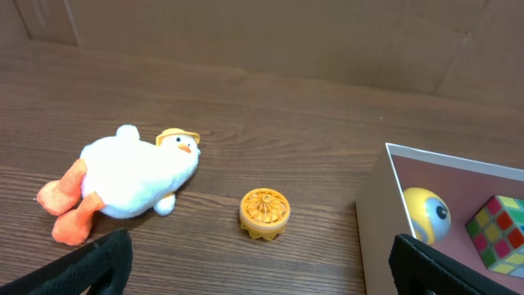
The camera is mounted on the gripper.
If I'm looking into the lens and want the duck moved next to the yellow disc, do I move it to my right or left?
left
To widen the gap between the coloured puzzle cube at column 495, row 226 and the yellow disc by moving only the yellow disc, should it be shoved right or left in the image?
left
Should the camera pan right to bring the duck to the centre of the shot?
no
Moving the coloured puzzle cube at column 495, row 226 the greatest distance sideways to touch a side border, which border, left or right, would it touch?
left
